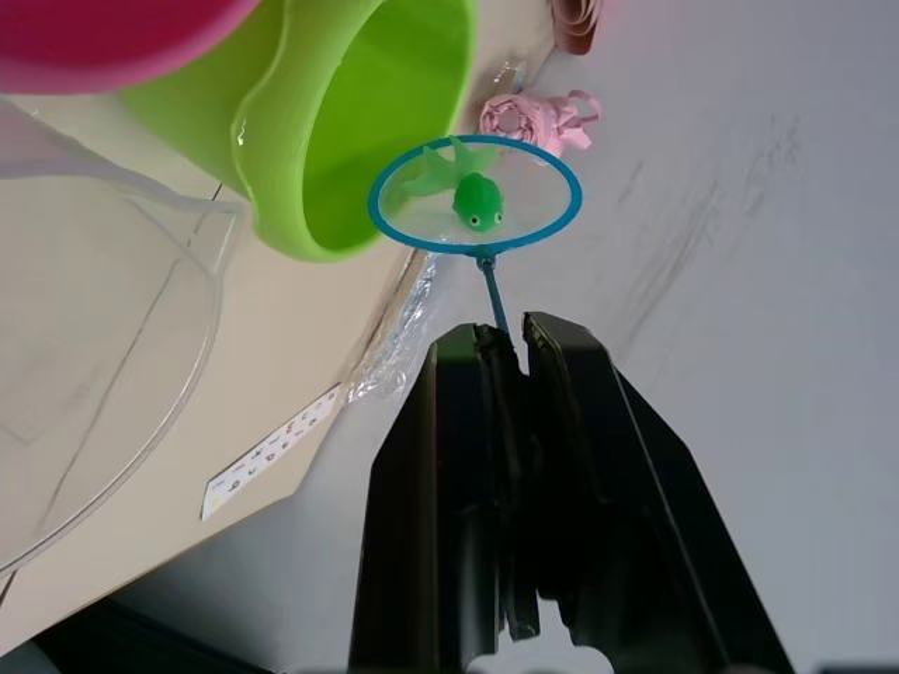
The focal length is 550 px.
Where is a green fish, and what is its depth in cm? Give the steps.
Location: (475, 200)
Edges: (422, 155), (502, 199)
Size in the image = √((502 - 422)² + (199 - 155)²) = 91 px
Real size ≈ 3.4 cm
Distance = focal length × real size / size in the image = 550 × 3.4 / 91 = 20.5 cm
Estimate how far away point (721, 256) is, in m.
0.64
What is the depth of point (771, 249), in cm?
62.7
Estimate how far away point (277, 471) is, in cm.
64.1
